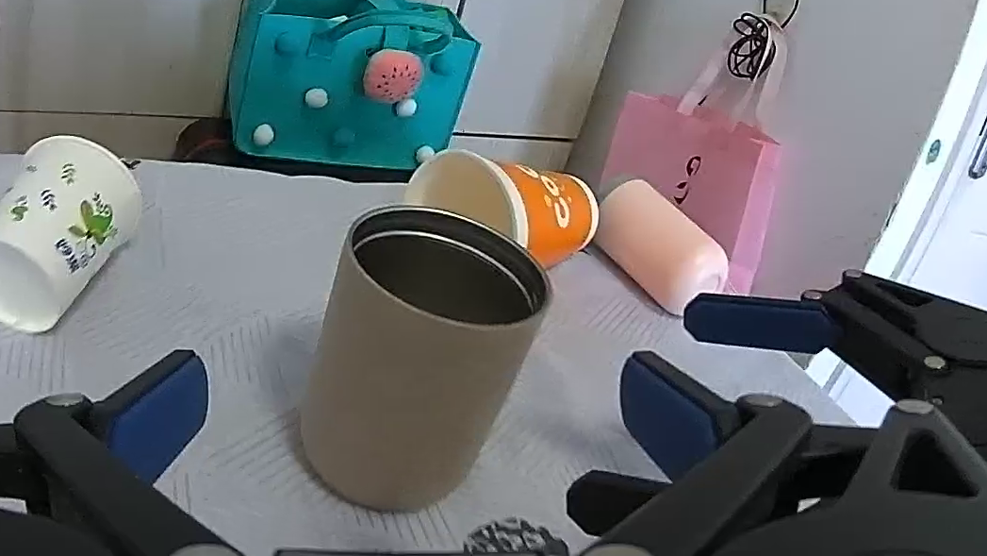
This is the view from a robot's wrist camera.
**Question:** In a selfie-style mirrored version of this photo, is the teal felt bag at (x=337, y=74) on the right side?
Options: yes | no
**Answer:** yes

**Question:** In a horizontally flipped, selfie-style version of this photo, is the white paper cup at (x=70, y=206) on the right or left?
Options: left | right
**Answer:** right

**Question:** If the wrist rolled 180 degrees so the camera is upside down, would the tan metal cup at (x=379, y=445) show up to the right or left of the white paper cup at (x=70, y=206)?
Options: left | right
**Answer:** left

